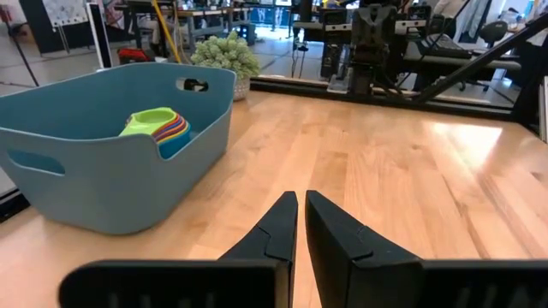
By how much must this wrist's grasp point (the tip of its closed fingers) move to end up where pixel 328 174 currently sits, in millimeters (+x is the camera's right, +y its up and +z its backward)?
(65, -7, -292)

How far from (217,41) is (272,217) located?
602mm

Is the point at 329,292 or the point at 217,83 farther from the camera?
the point at 217,83

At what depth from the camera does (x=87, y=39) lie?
14.696 ft

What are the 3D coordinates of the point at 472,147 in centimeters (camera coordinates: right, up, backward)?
(35.5, 1.7, -49.8)

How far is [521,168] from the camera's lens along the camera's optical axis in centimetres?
43.5

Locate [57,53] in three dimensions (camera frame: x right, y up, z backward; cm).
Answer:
(-329.3, 155.9, -413.0)

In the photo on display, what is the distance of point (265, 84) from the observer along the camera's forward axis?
75.8 cm

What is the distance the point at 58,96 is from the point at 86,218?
0.549ft

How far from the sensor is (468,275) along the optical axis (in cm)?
3.5

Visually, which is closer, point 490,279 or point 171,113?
point 490,279

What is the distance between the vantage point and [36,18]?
381.0 cm

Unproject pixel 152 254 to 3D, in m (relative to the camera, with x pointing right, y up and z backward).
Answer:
(-0.120, -0.095, -0.267)

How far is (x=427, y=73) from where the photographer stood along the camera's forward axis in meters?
0.998

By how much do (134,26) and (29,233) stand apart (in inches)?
171.75

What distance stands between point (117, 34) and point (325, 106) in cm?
449.4

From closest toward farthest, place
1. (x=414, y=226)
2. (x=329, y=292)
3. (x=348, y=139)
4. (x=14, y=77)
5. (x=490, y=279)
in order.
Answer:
(x=490, y=279), (x=329, y=292), (x=414, y=226), (x=348, y=139), (x=14, y=77)

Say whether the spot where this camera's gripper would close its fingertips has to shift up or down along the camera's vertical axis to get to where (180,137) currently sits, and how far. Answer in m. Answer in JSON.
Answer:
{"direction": "up", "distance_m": 0.045}

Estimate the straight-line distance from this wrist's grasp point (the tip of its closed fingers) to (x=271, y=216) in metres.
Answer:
0.030

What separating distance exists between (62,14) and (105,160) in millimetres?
5279

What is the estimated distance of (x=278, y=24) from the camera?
13.447 feet

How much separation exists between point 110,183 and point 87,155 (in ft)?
0.108

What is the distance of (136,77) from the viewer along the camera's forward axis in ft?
1.448

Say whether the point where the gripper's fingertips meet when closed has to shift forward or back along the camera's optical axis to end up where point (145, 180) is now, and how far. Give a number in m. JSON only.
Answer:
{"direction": "forward", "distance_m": 0.144}

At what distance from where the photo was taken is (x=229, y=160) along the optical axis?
16.89 inches

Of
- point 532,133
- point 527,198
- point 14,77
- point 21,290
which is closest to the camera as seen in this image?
point 21,290

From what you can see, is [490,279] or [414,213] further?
[414,213]
